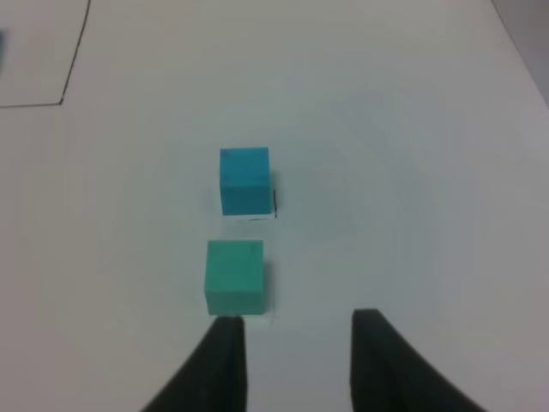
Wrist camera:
> Determine whether the gripper fingers lie to the left or right of the sky-blue cube located at (244, 171) in image coordinates.
[A] right
[B] left
A
> Which way in the image, up or down, should the robot move the teal-green cube located at (235, 282) to put it at the sky-blue cube located at (244, 171)?
[A] down
[B] up
B
> Is the teal-green cube located at (235, 282) left of the robot's gripper in this frame?
[A] No
[B] Yes
B
